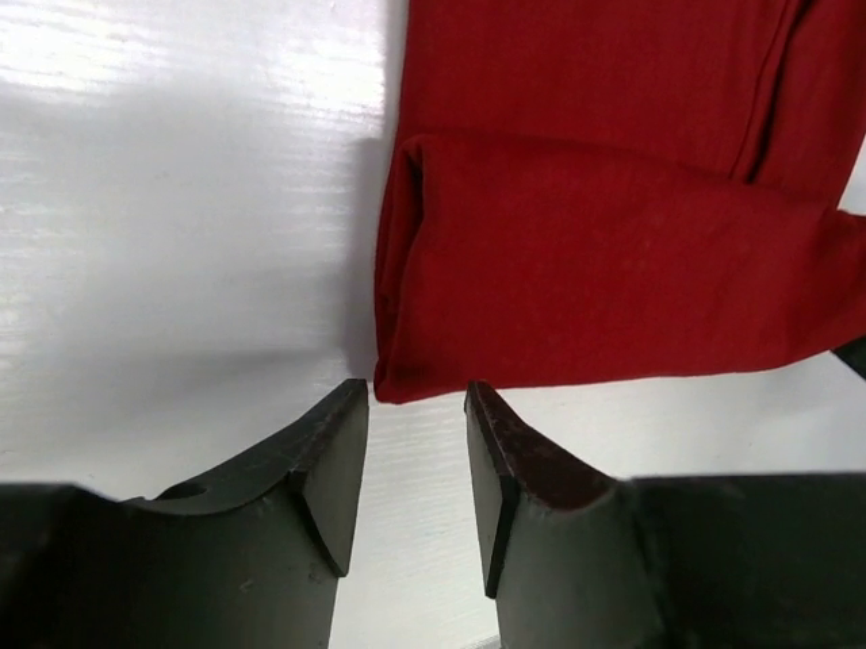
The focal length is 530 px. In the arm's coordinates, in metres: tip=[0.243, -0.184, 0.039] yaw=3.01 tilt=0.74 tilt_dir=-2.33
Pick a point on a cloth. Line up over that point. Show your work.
Cloth: at (521, 203)
Spot straight below the gripper: (387, 366)
Gap right in the image ≈ 0.042 m
Gap up in the image ≈ 0.049 m
Image right, in the arm's axes = (cos(yaw), sin(yaw)) = (cos(3.01), sin(3.01)) = (-0.991, 0.131)
Image up, in the arm's axes = (-sin(yaw), cos(yaw)) = (-0.131, -0.991)
Move = gap right × image right + gap up × image up = 0.042 × (-0.991, 0.131) + 0.049 × (-0.131, -0.991) = (-0.048, -0.043) m
New position = tip + move = (0.243, -0.184) + (-0.048, -0.043) = (0.195, -0.227) m
Distance to move = √((-0.048)² + (-0.043)²) = 0.064 m
Lined up before moving (within 0.02 m)? 0.064 ≥ 0.02, so no
